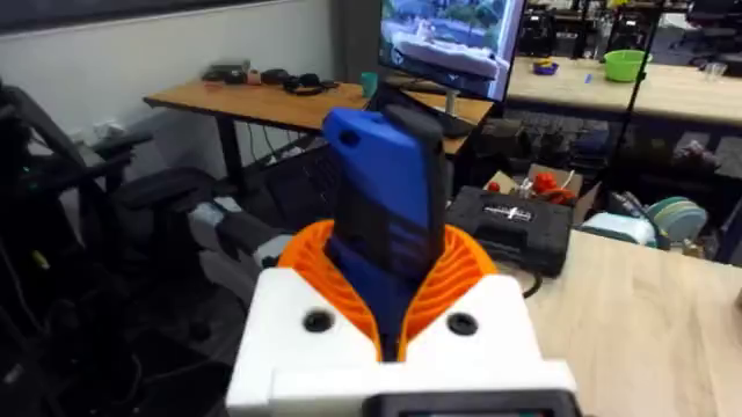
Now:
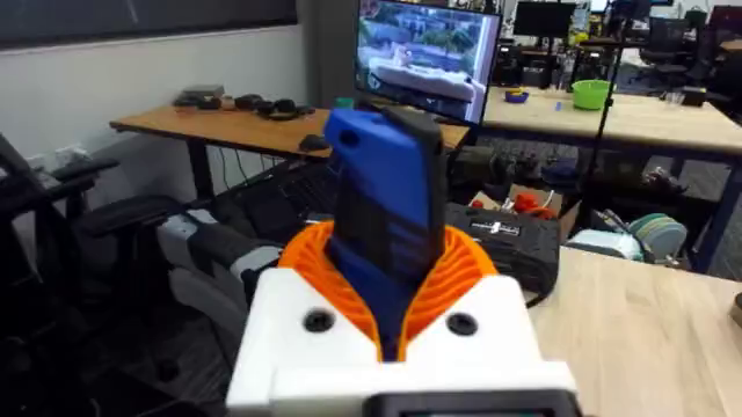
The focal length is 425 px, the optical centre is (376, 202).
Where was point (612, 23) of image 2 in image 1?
out of view
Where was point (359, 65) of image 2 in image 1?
[383, 39]
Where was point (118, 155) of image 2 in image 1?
[152, 129]
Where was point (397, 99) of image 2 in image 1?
[419, 74]
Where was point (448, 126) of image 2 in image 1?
[472, 101]
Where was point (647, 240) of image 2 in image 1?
[664, 224]
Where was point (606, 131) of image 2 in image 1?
[637, 107]
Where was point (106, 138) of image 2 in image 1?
[139, 112]
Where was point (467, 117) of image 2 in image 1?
[490, 94]
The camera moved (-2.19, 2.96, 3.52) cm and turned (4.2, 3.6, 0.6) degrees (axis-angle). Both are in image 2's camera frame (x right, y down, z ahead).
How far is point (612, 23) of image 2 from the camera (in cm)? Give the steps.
Same point in image 1: out of view, so can't triangulate
Depth by eye ~ 514.3 cm
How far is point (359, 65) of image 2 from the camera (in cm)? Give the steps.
Same point in image 1: (383, 39)
Lens distortion: small
Corrected for the turn = (383, 39) rotated by (-4.2, -3.6, -0.6) degrees = (355, 74)
Shift in y = 74 - 65 = 9 px, too small to triangulate
Depth by eye ~ 182.6 cm
